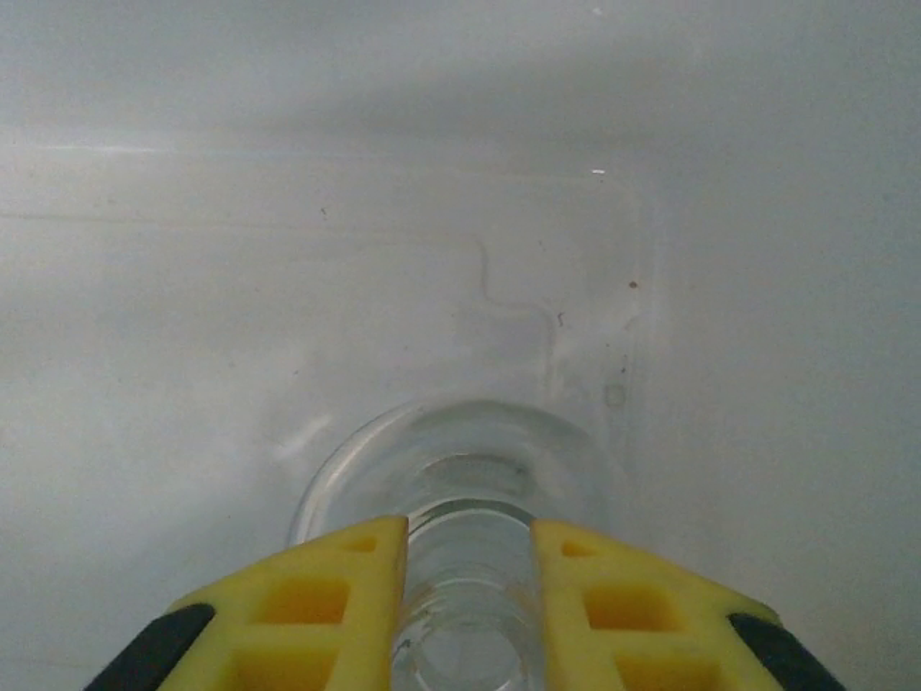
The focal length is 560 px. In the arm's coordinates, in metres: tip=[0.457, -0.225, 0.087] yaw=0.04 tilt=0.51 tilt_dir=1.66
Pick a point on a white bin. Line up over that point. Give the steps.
White bin: at (292, 219)
Going straight down, the gripper lands at: (475, 484)
Offset right in the picture ≈ -0.054 m
Offset up in the picture ≈ 0.073 m
Picture right, in the arm's axes = (cos(yaw), sin(yaw)) = (cos(0.04), sin(0.04)) = (0.999, 0.040)
Picture up, in the arm's axes = (-sin(yaw), cos(yaw)) = (-0.040, 0.999)
Move = offset right × picture right + offset up × picture up = -0.054 × (0.999, 0.040) + 0.073 × (-0.040, 0.999) = (-0.057, 0.071) m
Target = tip + move = (0.457, -0.225) + (-0.057, 0.071) = (0.400, -0.154) m
Length of the move = √((-0.057)² + 0.071²) = 0.091 m
Lined up before the move (within 0.02 m)? 0.091 ≥ 0.02, so no
